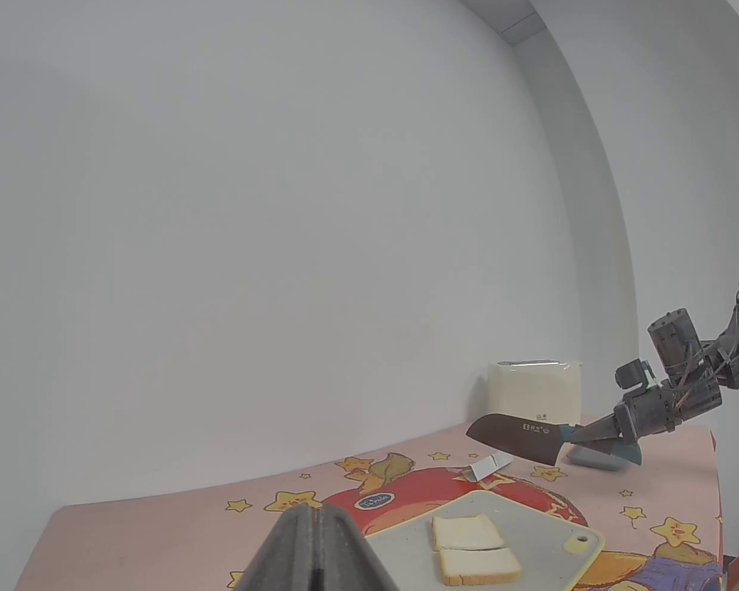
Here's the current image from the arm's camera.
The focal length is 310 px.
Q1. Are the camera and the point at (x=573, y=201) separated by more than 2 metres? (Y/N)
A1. N

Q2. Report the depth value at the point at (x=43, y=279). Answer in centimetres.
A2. about 30 centimetres

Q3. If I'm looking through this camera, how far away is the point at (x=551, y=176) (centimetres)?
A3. about 154 centimetres

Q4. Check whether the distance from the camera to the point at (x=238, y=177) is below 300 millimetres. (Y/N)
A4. N

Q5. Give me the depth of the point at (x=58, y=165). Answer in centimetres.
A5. about 33 centimetres

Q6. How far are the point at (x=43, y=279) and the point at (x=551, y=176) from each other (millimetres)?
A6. about 1971 millimetres

